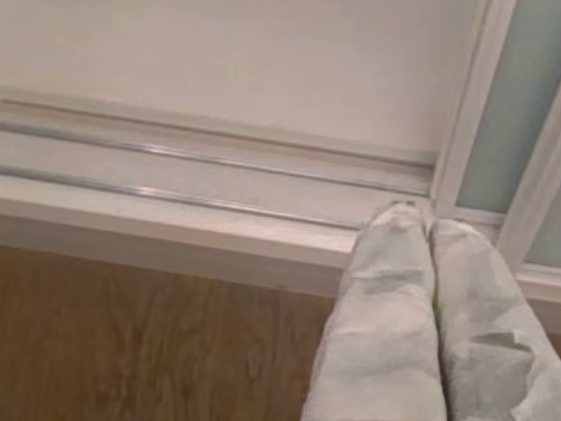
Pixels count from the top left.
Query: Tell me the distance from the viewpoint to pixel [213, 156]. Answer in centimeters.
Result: 81.2 cm
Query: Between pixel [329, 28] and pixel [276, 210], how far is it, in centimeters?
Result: 19.5 cm
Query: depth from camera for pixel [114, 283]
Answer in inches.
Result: 32.9 in
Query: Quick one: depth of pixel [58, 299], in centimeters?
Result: 82.6 cm
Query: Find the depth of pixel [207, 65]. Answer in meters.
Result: 0.848 m
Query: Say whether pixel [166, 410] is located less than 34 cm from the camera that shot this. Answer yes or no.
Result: No
